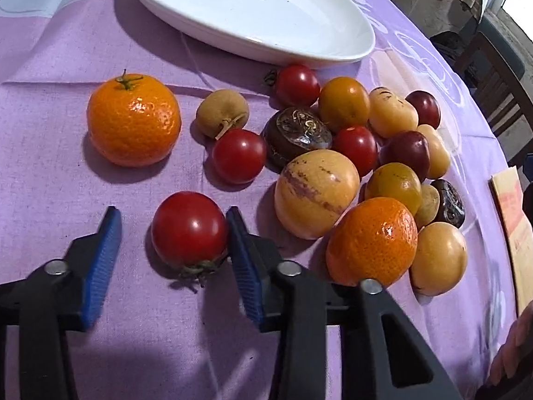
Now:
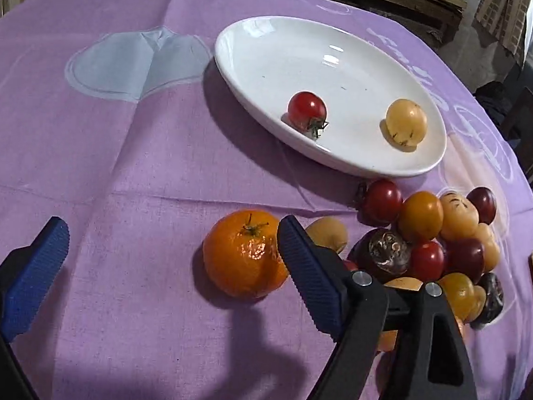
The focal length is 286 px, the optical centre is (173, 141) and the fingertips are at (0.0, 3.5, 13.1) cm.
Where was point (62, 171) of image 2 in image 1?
out of view
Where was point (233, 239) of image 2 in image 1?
[107, 95]
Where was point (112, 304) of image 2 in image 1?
[7, 181]
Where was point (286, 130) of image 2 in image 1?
[188, 20]
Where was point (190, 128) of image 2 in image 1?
[95, 29]
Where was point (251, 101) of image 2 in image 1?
[154, 0]
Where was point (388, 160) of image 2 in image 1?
[300, 46]
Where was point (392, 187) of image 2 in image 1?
[306, 71]
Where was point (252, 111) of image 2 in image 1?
[155, 10]
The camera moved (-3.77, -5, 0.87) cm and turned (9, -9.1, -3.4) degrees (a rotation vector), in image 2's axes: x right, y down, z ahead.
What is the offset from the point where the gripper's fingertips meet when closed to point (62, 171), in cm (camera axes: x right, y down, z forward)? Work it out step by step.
Match in image 1: out of view, so can't triangulate
Depth ~ 20.2 cm
Right of the camera ~ -8.3 cm
Down from the camera ~ 2.3 cm
From the fingertips = (right, down, depth) - fingertips = (-8.3, 2.3, 20.2) - (0.0, 3.5, 13.1) = (-8.3, -1.2, 7.1) cm
Is that point where the fingertips would close? no
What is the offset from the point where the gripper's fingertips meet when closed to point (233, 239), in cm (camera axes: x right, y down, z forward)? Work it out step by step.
Match in image 1: (107, 95)
Lens distortion: too large to triangulate
Depth ~ 12.8 cm
Right of the camera ~ 2.8 cm
Down from the camera ~ 4.7 cm
From the fingertips = (right, down, depth) - fingertips = (2.8, 4.7, 12.8) - (0.0, 3.5, 13.1) = (2.8, 1.2, -0.3) cm
Is that point where the fingertips would close? maybe
